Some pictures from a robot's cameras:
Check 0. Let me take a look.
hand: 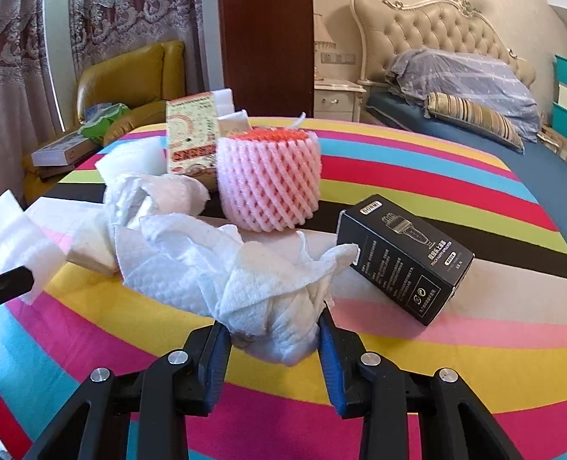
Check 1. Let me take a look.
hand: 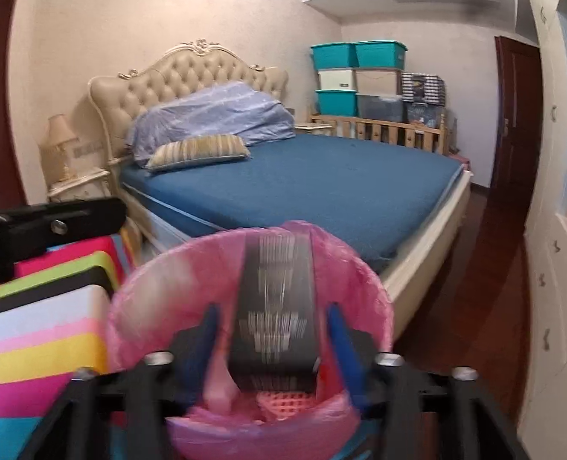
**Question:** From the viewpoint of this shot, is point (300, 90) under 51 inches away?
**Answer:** no

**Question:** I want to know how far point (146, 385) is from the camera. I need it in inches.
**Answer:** Estimated at 2.3 inches.

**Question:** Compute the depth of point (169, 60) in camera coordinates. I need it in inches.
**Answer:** Close to 66.6 inches.

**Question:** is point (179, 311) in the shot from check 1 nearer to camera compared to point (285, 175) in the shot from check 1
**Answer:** yes

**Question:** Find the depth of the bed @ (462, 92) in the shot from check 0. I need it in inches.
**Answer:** Maybe 45.0 inches.

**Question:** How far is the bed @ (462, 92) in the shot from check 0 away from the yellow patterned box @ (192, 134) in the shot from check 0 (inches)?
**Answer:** Best guess: 65.6 inches.

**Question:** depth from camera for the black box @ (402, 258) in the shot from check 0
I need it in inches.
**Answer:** Its depth is about 5.3 inches.

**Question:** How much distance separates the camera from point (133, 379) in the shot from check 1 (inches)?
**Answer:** Looks like 2.4 inches.

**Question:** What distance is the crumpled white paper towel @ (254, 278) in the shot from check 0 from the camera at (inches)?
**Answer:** Somewhere near 3.7 inches.

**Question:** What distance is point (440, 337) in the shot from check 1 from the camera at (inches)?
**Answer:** Roughly 38.0 inches.

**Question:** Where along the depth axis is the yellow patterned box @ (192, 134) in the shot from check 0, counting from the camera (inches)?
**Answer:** I'd estimate 8.6 inches.

